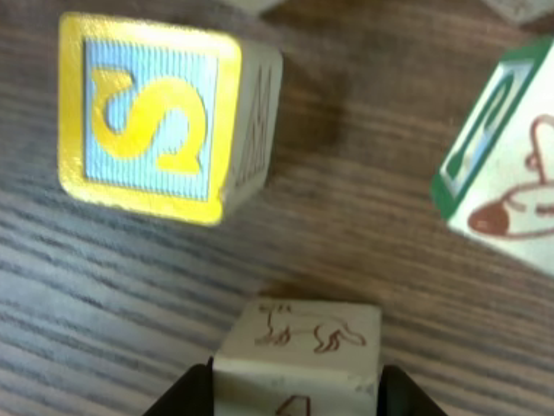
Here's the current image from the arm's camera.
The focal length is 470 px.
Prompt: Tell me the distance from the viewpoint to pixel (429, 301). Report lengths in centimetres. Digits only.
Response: 10.4

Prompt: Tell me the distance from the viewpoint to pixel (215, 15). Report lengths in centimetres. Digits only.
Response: 9.8

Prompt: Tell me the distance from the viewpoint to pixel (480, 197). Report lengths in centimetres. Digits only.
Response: 6.6

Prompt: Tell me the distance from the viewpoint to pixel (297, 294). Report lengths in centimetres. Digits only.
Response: 11.1

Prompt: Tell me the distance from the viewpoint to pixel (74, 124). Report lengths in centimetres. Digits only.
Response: 7.8

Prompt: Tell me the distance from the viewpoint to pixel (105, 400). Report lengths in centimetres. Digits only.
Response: 13.3

